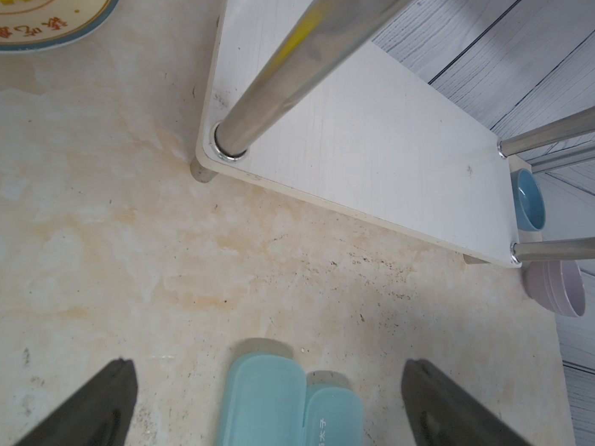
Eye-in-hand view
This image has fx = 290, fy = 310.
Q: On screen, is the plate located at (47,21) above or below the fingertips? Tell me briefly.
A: The plate located at (47,21) appears above the fingertips in the picture.
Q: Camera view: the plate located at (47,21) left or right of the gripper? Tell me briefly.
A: Easy: left.
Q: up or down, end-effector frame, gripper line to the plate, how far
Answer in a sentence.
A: Jog 10.7cm up.
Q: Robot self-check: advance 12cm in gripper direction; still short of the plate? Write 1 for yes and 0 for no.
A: 1
